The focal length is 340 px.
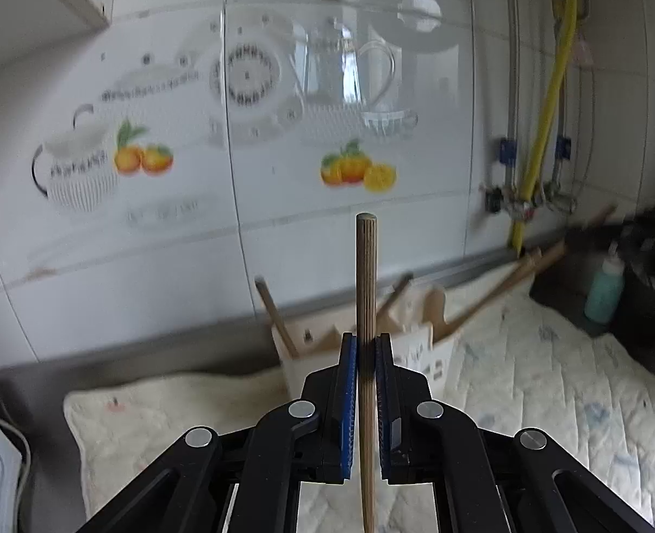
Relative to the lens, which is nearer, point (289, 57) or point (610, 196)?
point (289, 57)

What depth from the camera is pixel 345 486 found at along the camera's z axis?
0.975 ft

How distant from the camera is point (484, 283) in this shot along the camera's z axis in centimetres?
49.7

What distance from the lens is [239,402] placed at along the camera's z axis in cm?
40.3

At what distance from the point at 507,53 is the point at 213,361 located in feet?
2.000

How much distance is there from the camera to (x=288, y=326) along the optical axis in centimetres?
33.6

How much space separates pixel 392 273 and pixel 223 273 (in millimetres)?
231

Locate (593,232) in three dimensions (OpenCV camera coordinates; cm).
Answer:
(17.3, -2.2, 16.8)

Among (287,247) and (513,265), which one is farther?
(513,265)

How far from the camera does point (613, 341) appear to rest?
389 mm

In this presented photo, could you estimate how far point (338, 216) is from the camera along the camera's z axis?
0.403 metres

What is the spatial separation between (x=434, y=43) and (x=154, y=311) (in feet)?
1.578

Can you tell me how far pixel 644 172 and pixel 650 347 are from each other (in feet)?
1.084

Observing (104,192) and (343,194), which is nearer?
(104,192)

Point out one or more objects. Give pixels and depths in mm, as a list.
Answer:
- quilted mat (582, 396): 336 mm

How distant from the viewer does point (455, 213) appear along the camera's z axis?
18.47 inches

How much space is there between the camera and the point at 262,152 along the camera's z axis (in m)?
0.340

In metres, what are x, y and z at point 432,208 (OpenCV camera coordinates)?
(0.146, -0.082, 0.450)
